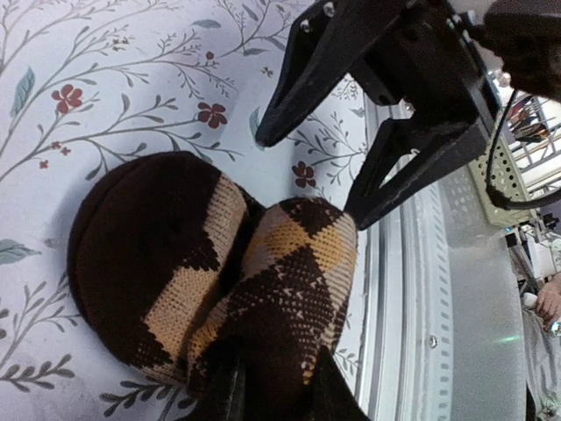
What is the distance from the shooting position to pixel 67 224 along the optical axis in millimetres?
88

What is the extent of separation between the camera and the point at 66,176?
0.304 feet

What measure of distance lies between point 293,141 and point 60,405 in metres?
0.17

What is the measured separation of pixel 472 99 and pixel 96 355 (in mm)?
178

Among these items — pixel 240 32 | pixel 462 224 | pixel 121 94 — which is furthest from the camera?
pixel 462 224

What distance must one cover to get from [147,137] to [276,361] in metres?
0.10

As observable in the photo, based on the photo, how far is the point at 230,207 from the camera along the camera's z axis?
0.10m

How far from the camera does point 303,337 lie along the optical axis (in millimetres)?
78

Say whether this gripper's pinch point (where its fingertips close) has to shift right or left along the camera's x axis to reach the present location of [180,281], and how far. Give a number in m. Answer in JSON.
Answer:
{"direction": "left", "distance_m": 0.030}

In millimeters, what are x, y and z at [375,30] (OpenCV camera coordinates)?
(36, -64, 92)

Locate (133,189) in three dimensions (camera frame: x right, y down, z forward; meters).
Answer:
(-0.042, -0.005, 0.079)

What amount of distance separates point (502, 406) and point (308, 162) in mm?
416

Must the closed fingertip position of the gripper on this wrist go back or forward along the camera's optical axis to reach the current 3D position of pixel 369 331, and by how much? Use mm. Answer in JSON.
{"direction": "forward", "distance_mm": 65}

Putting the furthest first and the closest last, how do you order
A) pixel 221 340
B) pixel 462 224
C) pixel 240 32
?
pixel 462 224, pixel 240 32, pixel 221 340

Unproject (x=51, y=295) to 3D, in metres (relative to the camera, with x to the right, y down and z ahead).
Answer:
(-0.075, 0.029, 0.076)

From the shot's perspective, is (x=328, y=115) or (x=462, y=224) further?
(x=462, y=224)

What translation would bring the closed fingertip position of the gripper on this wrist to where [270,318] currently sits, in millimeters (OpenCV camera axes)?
(-2, -21, -15)

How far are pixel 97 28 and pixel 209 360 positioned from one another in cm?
16.6

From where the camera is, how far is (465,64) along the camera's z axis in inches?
4.08

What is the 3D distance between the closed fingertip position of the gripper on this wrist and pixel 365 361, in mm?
80

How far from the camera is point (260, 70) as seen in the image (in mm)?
189

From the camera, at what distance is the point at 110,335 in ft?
0.23

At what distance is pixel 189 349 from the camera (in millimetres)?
83

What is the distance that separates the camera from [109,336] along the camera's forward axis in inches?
2.79

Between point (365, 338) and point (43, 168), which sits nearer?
point (43, 168)

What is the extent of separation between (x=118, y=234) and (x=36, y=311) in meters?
0.04

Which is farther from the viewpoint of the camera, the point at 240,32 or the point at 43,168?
the point at 240,32
